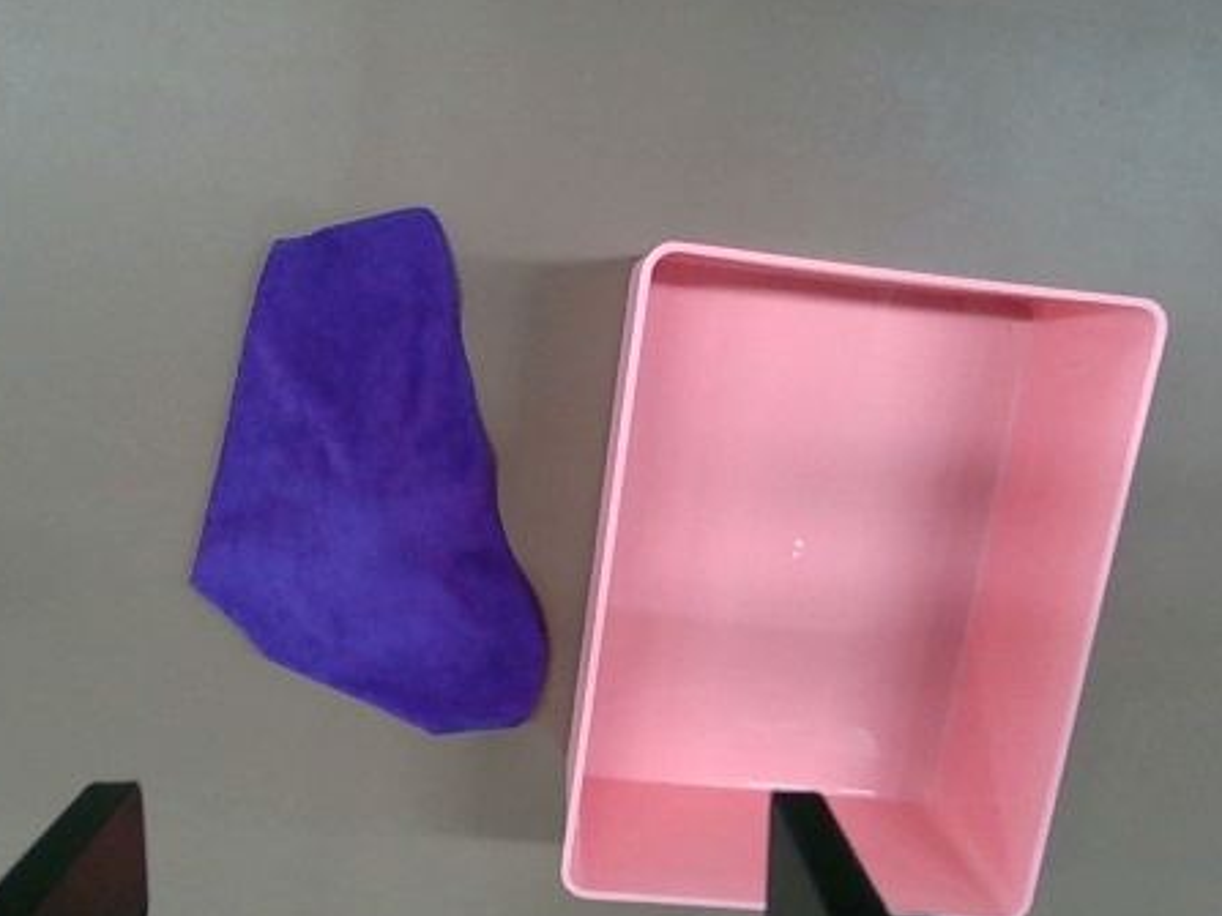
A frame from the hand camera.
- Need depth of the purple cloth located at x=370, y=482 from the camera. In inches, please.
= 22.3
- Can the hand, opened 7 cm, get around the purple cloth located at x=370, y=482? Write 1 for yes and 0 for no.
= 0
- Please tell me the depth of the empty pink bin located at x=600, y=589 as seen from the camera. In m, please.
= 0.503
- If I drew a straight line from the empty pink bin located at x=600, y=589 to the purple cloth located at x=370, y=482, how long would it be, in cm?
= 14.2
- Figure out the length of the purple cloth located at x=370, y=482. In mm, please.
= 269
